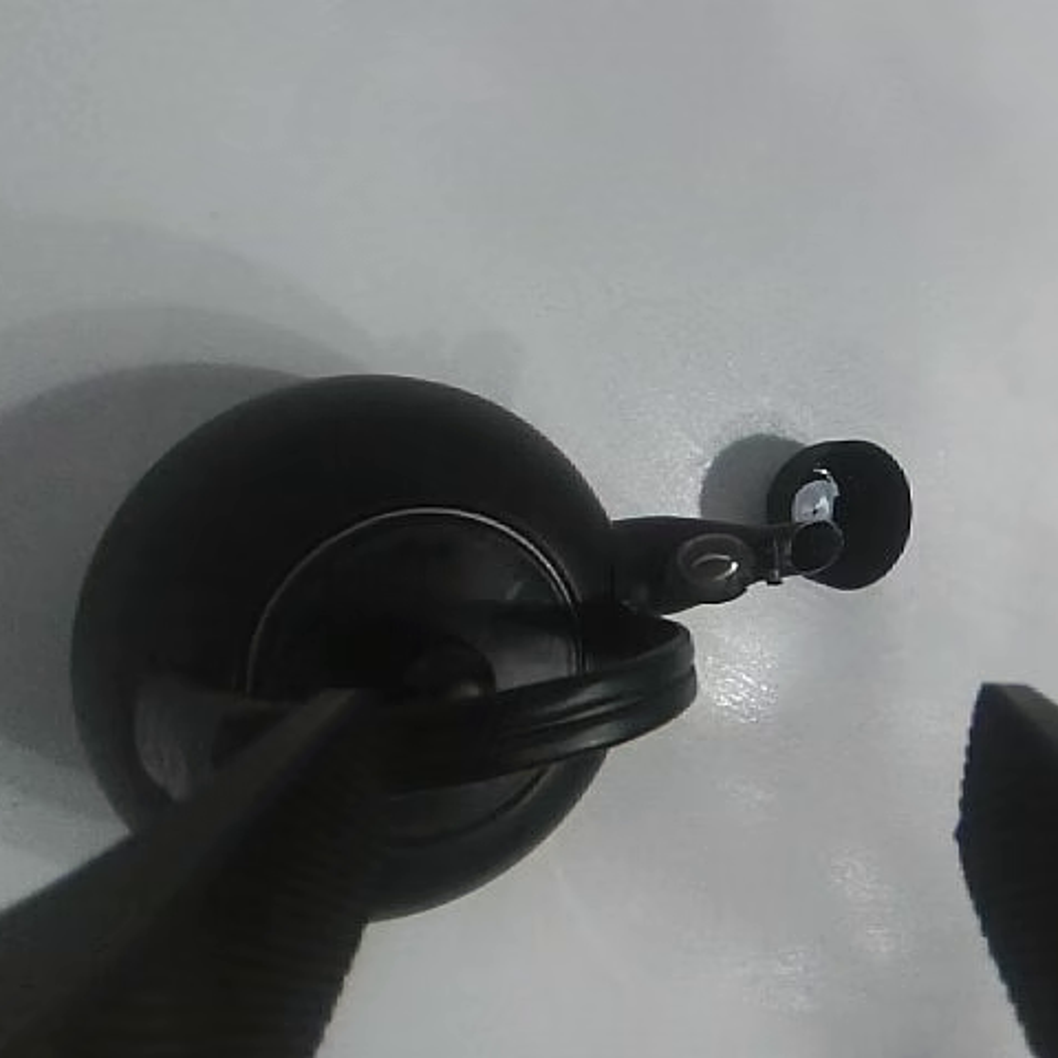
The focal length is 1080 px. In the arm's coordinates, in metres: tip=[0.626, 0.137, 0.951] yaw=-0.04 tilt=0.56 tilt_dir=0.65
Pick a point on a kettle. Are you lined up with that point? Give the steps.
Kettle: at (344, 640)
Where the gripper would land: (415, 626)
Offset right in the picture ≈ -0.013 m
Offset up in the picture ≈ -0.003 m
Picture right, in the arm's axes = (cos(yaw), sin(yaw)) = (cos(-0.04), sin(-0.04)) = (0.999, -0.040)
Picture up, in the arm's axes = (-sin(yaw), cos(yaw)) = (0.040, 0.999)
Move = offset right · picture right + offset up · picture up = -0.013 · (0.999, -0.040) + (-0.003) · (0.040, 0.999) = (-0.013, -0.002) m
New position = tip + move = (0.626, 0.137) + (-0.013, -0.002) = (0.613, 0.135) m
Distance to move = √((-0.013)² + (-0.002)²) = 0.013 m
Lined up (within 0.02 m)? 0.013 < 0.02, so yes
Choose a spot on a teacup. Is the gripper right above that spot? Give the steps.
Teacup: at (849, 514)
Where the gripper would land: (415, 626)
Offset right in the picture ≈ 0.163 m
Offset up in the picture ≈ 0.018 m
Picture right, in the arm's axes = (cos(yaw), sin(yaw)) = (cos(-0.04), sin(-0.04)) = (0.999, -0.040)
Picture up, in the arm's axes = (-sin(yaw), cos(yaw)) = (0.040, 0.999)
Move = offset right · picture right + offset up · picture up = 0.163 · (0.999, -0.040) + 0.018 · (0.040, 0.999) = (0.164, 0.011) m
New position = tip + move = (0.626, 0.137) + (0.164, 0.011) = (0.790, 0.148) m
Distance to move = √(0.164² + 0.011²) = 0.164 m
Lined up (within 0.02 m)? 0.164 ≥ 0.02, so no
